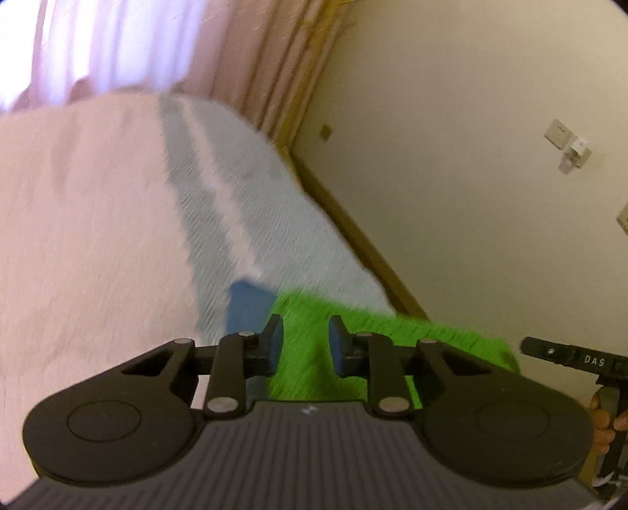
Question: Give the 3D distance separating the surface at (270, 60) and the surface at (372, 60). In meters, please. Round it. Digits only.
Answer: 0.47

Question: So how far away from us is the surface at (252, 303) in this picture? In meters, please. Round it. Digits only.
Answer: 0.25

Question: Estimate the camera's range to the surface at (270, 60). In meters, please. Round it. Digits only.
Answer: 1.05

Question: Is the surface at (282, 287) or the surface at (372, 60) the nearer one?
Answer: surface at (282, 287)

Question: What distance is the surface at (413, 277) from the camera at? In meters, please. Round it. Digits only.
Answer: 1.28

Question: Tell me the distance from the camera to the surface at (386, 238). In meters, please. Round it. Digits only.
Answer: 1.33

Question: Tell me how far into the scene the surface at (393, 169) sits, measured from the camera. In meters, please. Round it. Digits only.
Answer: 1.20

